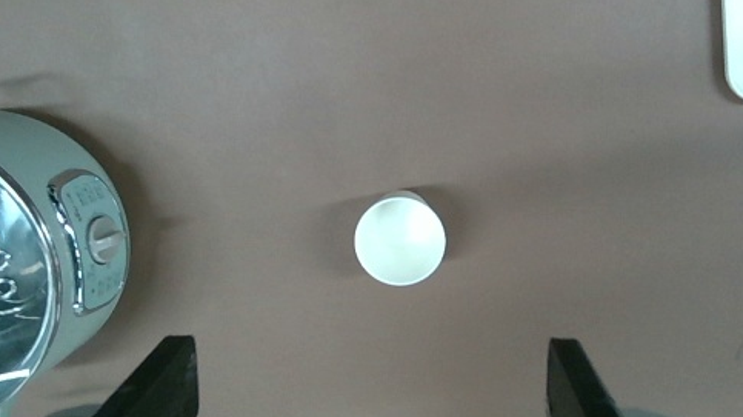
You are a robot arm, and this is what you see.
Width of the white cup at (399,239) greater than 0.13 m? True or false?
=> false
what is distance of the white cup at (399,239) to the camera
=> 0.52 m
